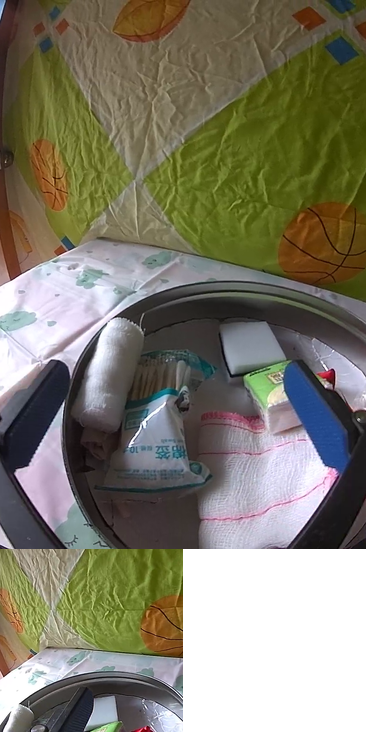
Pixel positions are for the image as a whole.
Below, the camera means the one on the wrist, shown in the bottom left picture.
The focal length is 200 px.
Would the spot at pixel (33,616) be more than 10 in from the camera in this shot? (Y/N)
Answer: Y
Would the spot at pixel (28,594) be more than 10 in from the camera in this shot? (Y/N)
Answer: Y
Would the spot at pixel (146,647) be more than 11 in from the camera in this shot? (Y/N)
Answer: Y
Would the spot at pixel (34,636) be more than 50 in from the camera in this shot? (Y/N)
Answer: N
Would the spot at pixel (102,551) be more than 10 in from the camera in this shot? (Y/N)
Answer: Y
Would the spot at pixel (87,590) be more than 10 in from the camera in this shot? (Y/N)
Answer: Y
